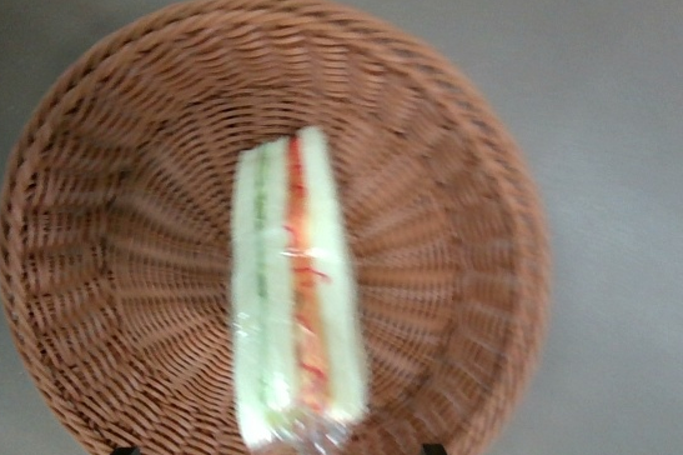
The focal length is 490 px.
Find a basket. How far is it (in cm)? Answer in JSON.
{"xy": [81, 203], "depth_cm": 27.8}
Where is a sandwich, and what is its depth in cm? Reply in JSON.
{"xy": [294, 309], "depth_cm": 20.7}
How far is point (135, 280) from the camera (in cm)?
30.0
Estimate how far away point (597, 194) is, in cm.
28.4
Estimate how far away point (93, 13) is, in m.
0.279
